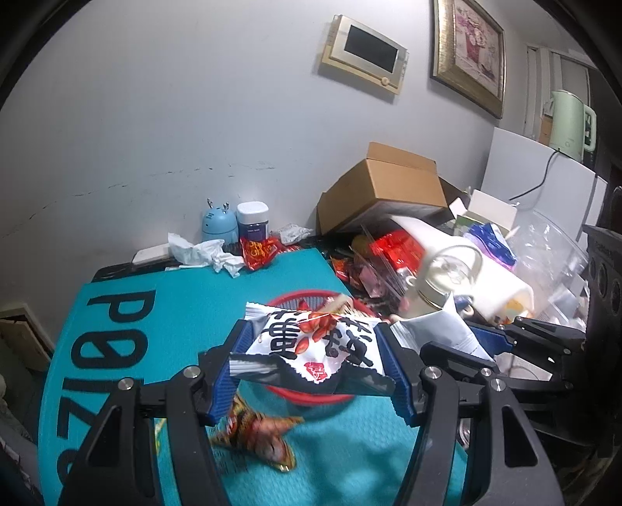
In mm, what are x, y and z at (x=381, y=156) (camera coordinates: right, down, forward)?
(142, -212, 426)

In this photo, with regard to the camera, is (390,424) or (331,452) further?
(390,424)

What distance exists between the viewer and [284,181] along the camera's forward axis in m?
0.547

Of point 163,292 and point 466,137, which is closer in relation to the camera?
point 163,292

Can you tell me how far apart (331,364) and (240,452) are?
0.218 meters

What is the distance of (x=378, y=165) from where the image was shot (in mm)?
423

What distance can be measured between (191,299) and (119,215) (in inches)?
11.30

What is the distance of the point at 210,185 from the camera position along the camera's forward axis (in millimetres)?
482

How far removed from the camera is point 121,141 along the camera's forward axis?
33.7 cm

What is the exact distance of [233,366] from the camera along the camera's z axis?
0.279 ft

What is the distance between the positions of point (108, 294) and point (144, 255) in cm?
13.0

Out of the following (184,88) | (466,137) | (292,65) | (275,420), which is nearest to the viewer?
(275,420)

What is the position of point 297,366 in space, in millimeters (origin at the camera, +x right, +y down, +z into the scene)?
(-5, 41, 90)

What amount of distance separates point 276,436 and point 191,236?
0.479 m

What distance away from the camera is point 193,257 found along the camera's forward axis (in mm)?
458

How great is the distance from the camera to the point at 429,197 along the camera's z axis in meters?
0.468

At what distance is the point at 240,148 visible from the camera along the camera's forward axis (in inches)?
18.33

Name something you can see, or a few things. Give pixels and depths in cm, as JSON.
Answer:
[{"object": "white-lidded jar", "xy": [253, 222], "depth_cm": 50.6}, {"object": "cardboard box", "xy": [392, 183], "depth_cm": 42.9}, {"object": "white-and-black peanut snack packet", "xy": [307, 342], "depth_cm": 9.7}, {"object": "red basket", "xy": [287, 301], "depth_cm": 34.6}, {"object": "red packet", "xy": [258, 251], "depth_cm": 48.4}, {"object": "brown-orange wrapped snack", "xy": [256, 432], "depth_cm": 18.8}]
